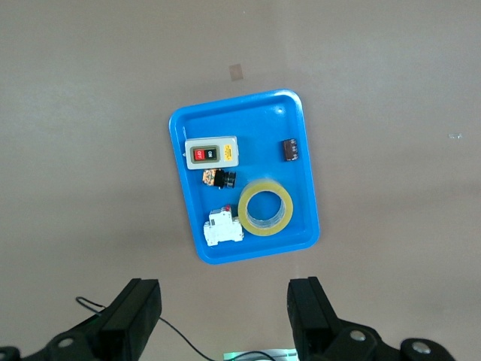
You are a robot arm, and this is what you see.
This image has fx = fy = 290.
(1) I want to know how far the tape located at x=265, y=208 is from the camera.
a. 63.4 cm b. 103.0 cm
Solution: a. 63.4 cm
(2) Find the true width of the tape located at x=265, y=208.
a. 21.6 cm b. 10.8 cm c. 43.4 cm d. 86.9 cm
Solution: b. 10.8 cm
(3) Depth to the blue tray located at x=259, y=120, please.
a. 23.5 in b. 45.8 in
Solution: a. 23.5 in
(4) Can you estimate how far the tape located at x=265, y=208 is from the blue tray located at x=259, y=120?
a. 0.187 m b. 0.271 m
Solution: a. 0.187 m
